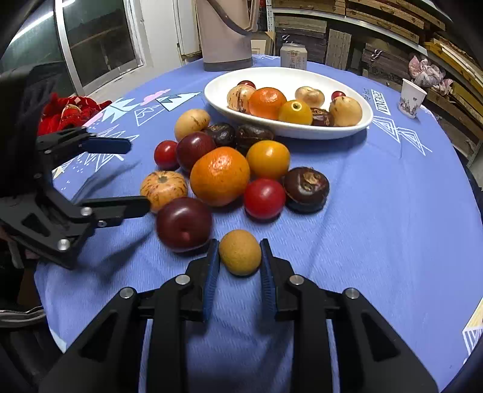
Operator: the small tan round fruit at x=240, y=251, width
a. 1.3 centimetres
b. 2.4 centimetres
Robot: b. 2.4 centimetres
Operator: Compute the depth of the drink can in camera coordinates.
a. 67.9 centimetres
b. 148.0 centimetres
c. 14.3 centimetres
d. 31.1 centimetres
Robot: d. 31.1 centimetres
Operator: the small round brown fruit at x=305, y=186 or the small tan round fruit at x=240, y=251 nearer to camera
a. the small round brown fruit
b. the small tan round fruit
Robot: b. the small tan round fruit
